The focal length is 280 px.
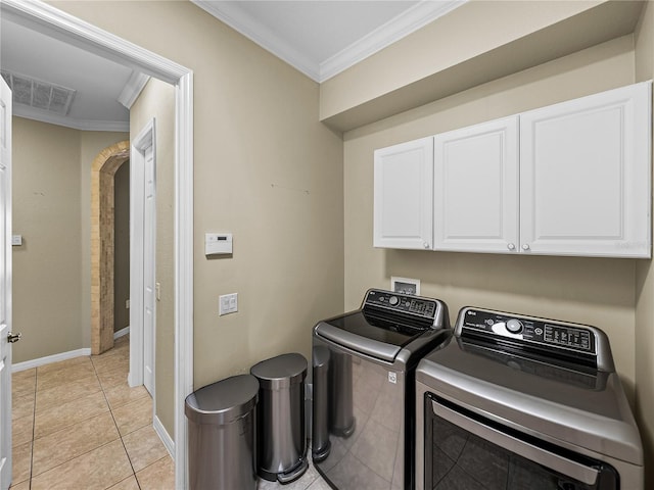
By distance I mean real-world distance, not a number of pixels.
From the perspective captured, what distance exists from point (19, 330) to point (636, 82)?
535cm

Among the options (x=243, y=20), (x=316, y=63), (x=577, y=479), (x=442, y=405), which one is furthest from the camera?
(x=316, y=63)

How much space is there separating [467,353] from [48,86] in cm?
393

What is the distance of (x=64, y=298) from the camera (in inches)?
131

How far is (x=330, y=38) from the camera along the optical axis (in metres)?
1.89

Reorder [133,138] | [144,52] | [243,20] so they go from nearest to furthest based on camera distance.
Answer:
[144,52] → [243,20] → [133,138]

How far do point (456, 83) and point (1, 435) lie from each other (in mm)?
3232

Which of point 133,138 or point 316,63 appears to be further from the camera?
point 133,138

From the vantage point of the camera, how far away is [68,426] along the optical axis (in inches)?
83.8

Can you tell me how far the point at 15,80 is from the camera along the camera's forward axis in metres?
2.42

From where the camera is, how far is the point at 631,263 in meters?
1.32

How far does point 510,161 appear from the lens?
1339mm

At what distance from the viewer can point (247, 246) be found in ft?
5.91

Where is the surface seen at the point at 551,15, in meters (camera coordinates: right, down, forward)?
(1.00, -1.02, 1.24)

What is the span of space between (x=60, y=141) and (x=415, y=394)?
4440 millimetres

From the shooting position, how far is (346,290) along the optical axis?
253 cm

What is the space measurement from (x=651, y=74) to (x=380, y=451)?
1904 mm

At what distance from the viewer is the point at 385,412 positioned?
4.25 ft

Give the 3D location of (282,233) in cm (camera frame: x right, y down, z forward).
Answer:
(-32, -9, 202)

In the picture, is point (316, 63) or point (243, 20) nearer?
point (243, 20)

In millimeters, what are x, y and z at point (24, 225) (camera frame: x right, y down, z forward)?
(-3299, -217, 3035)

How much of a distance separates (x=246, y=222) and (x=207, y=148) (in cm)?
48

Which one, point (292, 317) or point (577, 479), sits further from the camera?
point (292, 317)
